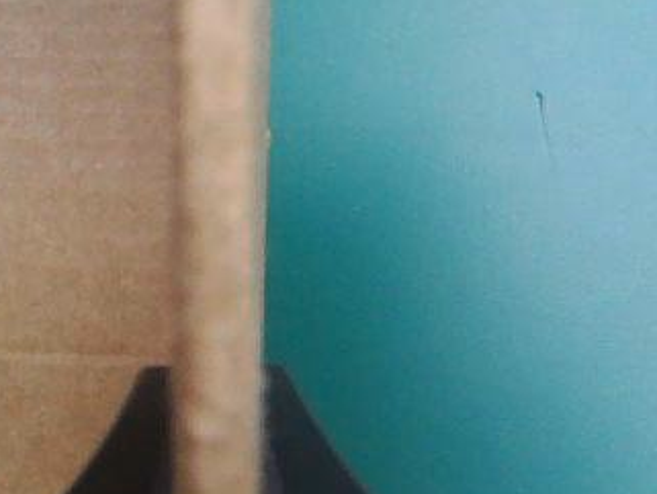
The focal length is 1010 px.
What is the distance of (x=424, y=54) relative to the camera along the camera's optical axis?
11.00 inches

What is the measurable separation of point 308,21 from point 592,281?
103mm

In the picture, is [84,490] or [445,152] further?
[445,152]

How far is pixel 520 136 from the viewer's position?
272 millimetres

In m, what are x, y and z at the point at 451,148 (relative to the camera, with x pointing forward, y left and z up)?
(0.275, -0.032, 0.026)

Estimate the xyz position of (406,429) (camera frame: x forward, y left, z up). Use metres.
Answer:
(0.267, -0.019, -0.046)

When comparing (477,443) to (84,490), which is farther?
(477,443)

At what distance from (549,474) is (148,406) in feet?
0.573

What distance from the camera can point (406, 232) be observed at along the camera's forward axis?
0.897 ft

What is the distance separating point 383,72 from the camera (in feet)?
0.920

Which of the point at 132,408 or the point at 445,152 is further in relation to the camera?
the point at 445,152

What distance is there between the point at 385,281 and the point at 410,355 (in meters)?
0.020

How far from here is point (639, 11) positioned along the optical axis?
27.1 cm

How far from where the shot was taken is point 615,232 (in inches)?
10.44

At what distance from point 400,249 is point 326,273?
0.021m

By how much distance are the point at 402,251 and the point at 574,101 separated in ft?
0.192

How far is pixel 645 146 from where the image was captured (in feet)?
0.875

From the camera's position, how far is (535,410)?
0.263 metres

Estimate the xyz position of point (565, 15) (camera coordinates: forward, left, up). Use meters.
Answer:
(0.274, -0.062, 0.061)

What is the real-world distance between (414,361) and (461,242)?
0.109ft

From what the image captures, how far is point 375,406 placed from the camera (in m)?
0.269
